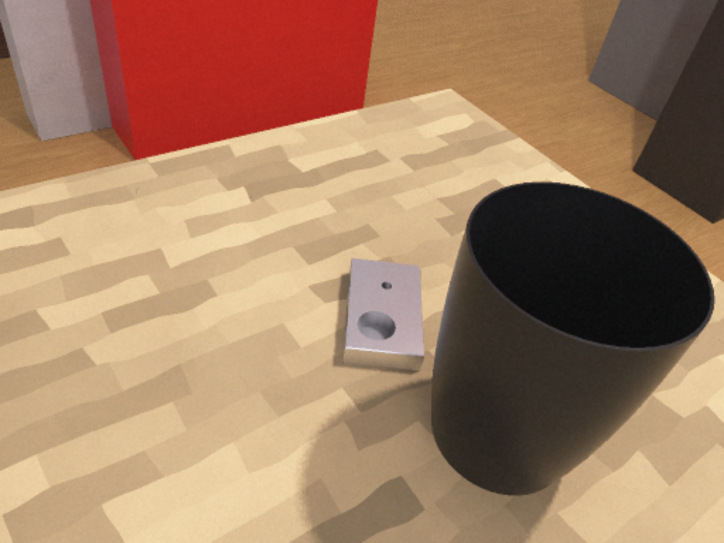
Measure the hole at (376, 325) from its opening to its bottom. 1 cm
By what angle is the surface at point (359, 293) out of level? 0°
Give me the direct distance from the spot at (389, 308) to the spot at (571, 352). 15 cm
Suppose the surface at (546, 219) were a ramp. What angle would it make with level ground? 89°
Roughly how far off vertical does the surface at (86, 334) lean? 90°
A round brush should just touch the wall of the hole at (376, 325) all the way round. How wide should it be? 2 cm
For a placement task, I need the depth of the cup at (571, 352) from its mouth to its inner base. 11 cm
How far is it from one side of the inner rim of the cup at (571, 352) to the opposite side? 9 cm
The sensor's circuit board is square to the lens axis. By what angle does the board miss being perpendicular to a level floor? 43°
